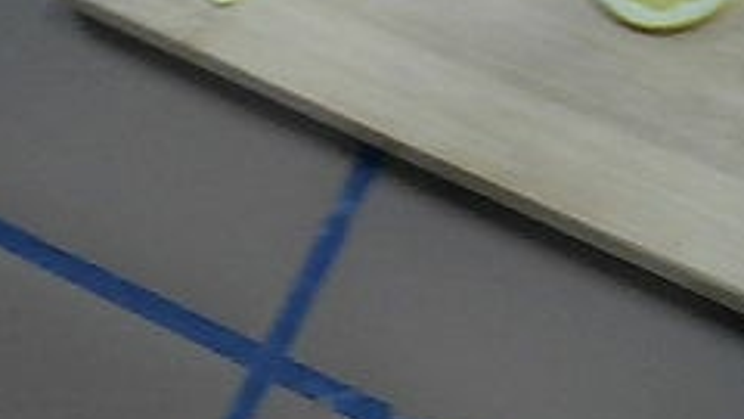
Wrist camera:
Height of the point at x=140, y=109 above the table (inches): 0.0
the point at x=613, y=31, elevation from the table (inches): 0.6
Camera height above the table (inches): 17.7
